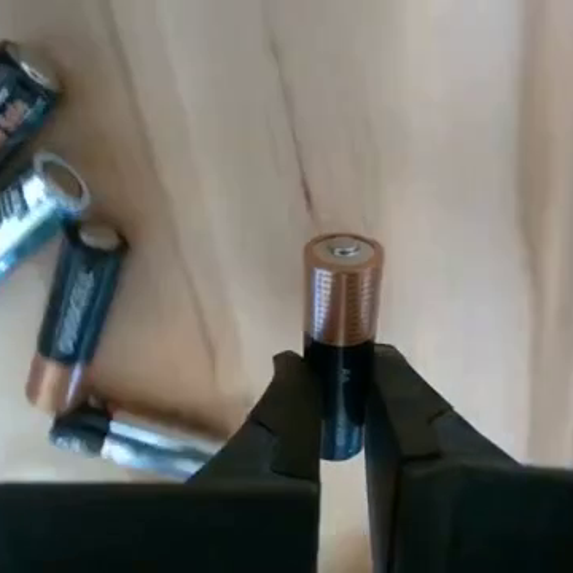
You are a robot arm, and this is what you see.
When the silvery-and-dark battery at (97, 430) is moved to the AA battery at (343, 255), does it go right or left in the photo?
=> Right
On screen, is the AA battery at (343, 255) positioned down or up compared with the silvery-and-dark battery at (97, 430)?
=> Up
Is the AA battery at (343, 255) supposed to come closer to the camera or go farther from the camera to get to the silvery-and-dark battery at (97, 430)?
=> Farther
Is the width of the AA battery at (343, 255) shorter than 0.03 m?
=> Yes
